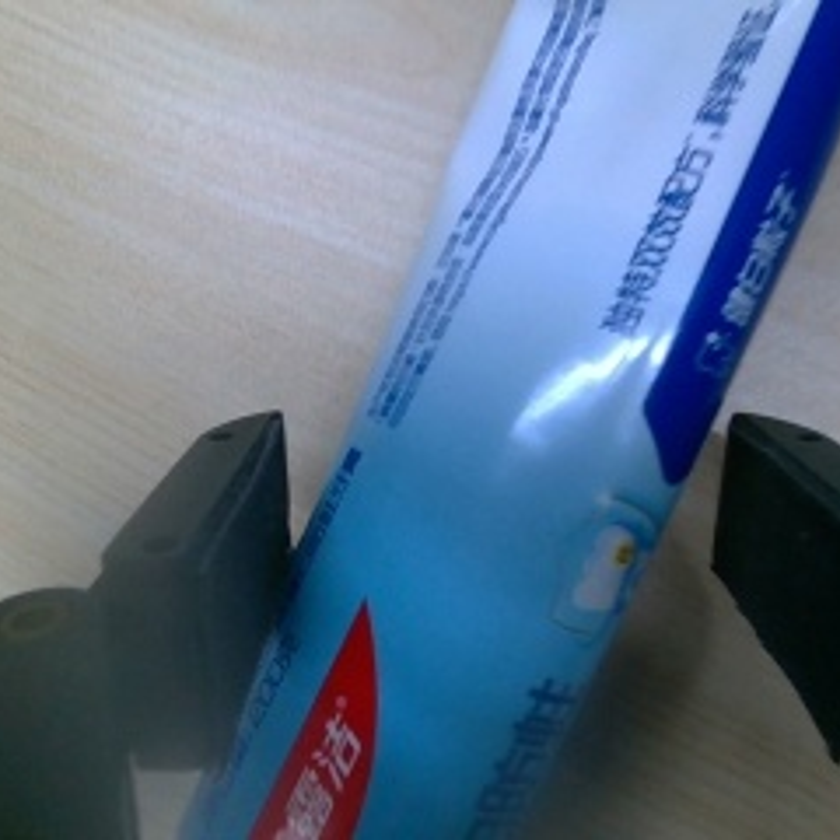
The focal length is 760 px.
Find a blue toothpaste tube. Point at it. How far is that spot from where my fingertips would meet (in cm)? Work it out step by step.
Where the fingertips would meet: pixel (496, 463), depth ≈ 11.2 cm
Blue toothpaste tube: pixel (656, 120), depth ≈ 8.6 cm
Forward = object depth - fingertip depth = 8.6 - 11.2 = -2.6 cm
Right of the fingertips ≈ 1.6 cm
Down from the fingertips ≈ -4.0 cm
Distance = √(forward² + right² + down²) = √((-2.6)² + 1.6² + (-4.0)²) = 5.0 cm
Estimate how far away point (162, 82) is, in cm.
12.5
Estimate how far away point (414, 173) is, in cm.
11.8
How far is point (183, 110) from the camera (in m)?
0.124
